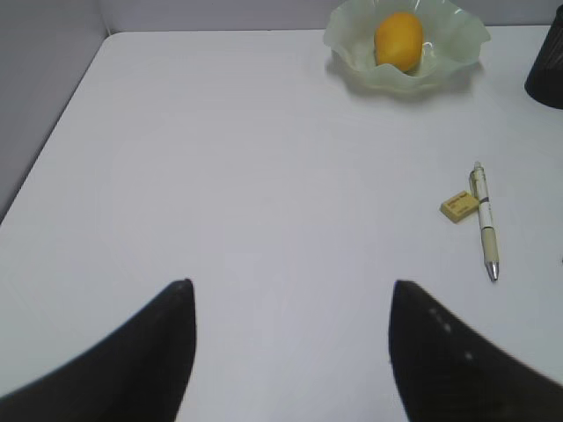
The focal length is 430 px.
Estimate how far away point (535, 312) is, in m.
0.366
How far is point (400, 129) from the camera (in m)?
0.524
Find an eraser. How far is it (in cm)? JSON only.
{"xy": [460, 206], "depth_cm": 42.9}
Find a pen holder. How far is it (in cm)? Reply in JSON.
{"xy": [544, 83], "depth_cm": 53.4}
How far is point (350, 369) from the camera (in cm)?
33.9
